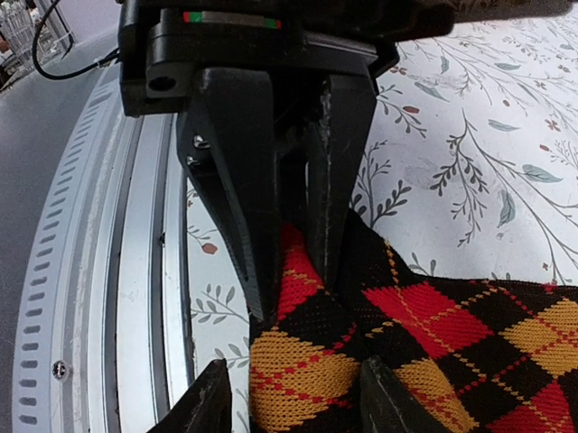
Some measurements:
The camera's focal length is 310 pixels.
Q: Using depth, how far is the spot at pixel (x=342, y=336) from the spot at pixel (x=512, y=253)? Reply in plain English.
A: Roughly 0.102 metres in a straight line.
Q: Along the viewing direction, how far away is the spot at pixel (x=422, y=336)? Reply in plain English.
A: The camera is 0.101 metres from the spot at pixel (x=422, y=336).
Q: please estimate depth for the spot at pixel (x=342, y=336)
Reply in plain English.
A: 0.088 metres.
Q: the depth at the spot at pixel (x=512, y=253)? Reply in plain English.
A: The camera is 0.124 metres from the spot at pixel (x=512, y=253).
Q: Verify: the spot at pixel (x=125, y=210) has smaller depth from the camera than the spot at pixel (x=176, y=32).
A: No.
Q: I want the one farther from the camera, the spot at pixel (x=477, y=273) or the spot at pixel (x=217, y=45). Reply in plain English.
A: The spot at pixel (x=477, y=273), I'd say.
Q: Taking depth into account, what's the distance between the spot at pixel (x=125, y=210) and the spot at pixel (x=477, y=273)? Reply in plain English.
A: Roughly 0.199 metres.
Q: how far the spot at pixel (x=176, y=32) from the spot at pixel (x=217, y=45)
Reply in plain English.
A: The distance is about 0.012 metres.
